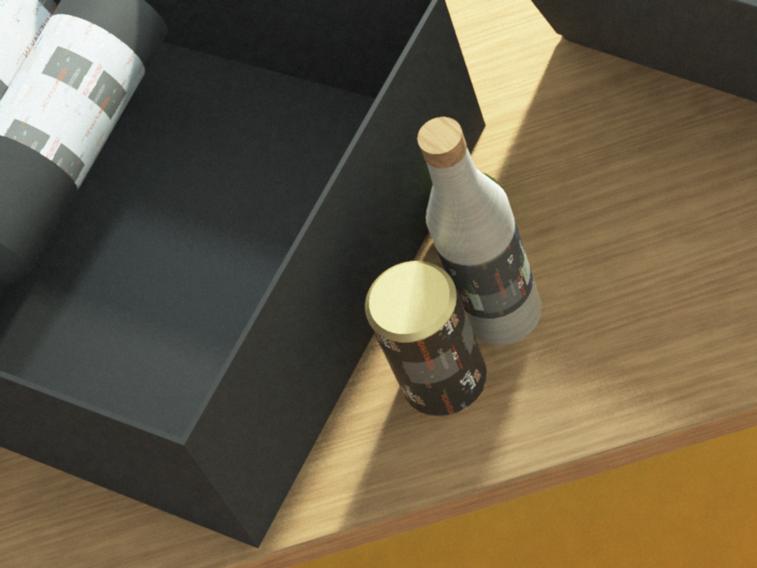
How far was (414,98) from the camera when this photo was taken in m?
1.406

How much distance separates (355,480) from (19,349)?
320mm

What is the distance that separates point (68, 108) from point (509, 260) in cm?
38.3

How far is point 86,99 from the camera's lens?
1486 millimetres

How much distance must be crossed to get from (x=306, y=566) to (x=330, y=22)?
930 millimetres

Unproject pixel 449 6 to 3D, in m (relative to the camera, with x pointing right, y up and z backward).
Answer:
(0.061, 0.238, -1.614)

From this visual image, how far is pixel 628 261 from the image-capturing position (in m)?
1.437

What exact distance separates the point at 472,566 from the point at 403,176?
88.4 cm

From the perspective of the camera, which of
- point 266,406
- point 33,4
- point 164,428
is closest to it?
point 266,406

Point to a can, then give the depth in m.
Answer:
[426, 338], 1.307 m

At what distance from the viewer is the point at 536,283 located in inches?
56.94

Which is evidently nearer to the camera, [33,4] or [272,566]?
[272,566]

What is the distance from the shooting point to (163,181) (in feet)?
5.197

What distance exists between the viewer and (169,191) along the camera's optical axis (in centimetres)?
157.7

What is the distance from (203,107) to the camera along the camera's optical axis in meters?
1.617

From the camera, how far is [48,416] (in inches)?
52.76

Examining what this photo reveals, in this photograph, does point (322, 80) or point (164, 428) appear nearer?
point (164, 428)

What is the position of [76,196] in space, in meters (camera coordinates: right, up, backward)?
(-0.257, 0.074, -1.598)
